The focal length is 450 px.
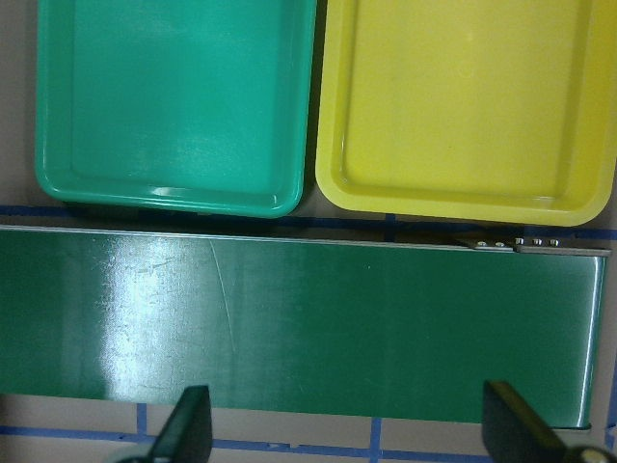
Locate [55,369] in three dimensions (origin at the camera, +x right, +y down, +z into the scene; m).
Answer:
(-0.225, 0.122, 0.395)

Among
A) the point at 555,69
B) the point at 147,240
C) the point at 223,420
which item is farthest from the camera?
the point at 223,420

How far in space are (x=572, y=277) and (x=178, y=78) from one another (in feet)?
1.28

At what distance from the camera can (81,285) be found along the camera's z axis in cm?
38.8

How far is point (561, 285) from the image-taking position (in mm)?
367

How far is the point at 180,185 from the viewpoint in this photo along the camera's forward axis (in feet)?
1.44

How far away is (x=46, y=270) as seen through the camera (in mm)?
387

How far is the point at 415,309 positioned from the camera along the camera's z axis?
0.38 meters

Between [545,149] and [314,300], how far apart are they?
25.8cm

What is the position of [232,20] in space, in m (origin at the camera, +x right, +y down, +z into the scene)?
(-0.072, -0.196, 0.417)

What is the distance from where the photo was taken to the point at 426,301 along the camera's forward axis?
375 mm

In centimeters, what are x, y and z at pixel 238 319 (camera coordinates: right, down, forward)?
(-6.2, 7.6, 38.6)

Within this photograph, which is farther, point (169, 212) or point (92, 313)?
point (169, 212)

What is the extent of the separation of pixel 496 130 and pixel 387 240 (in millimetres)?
144

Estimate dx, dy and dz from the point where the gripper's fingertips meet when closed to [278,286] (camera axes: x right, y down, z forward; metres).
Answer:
(-0.039, -0.011, 0.220)

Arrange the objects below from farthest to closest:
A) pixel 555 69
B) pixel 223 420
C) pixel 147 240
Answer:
pixel 223 420, pixel 555 69, pixel 147 240

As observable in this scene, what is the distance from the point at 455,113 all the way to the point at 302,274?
0.21 metres

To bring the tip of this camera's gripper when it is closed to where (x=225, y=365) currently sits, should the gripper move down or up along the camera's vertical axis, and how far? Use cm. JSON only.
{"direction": "down", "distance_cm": 5.9}

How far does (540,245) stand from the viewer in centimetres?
36.7

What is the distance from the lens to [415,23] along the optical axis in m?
0.41

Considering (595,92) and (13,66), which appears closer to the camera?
(595,92)

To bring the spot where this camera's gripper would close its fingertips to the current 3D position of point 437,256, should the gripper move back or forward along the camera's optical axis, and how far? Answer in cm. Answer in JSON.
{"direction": "forward", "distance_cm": 20.9}

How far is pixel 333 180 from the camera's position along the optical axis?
405mm

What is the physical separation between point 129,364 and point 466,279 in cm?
29.9

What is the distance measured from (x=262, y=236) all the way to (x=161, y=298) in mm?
104

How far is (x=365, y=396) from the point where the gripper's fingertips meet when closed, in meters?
0.24
